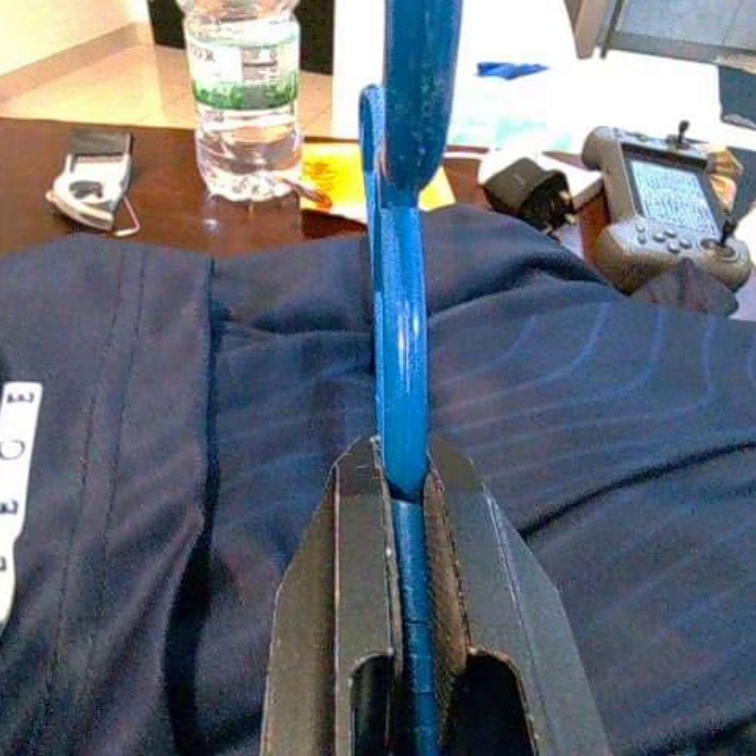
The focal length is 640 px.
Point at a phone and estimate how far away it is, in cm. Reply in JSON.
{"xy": [93, 159], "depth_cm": 47.8}
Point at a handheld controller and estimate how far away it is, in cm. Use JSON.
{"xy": [660, 197], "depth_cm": 44.2}
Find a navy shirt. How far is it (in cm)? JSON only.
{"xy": [627, 459], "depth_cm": 18.9}
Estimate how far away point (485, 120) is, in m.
0.960
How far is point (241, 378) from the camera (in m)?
0.201
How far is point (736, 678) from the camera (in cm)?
14.6
